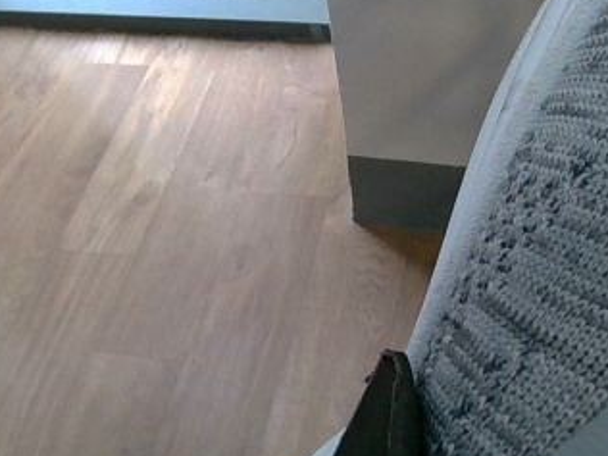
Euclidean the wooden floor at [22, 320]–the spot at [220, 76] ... 18 inches
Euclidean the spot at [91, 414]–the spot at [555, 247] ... 30 inches
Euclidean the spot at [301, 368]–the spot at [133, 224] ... 12 inches
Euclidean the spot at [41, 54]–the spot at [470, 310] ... 49 inches
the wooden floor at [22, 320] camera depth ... 34 inches
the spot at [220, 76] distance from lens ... 44 inches
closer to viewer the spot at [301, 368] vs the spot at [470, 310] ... the spot at [470, 310]
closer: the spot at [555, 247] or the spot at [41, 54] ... the spot at [555, 247]
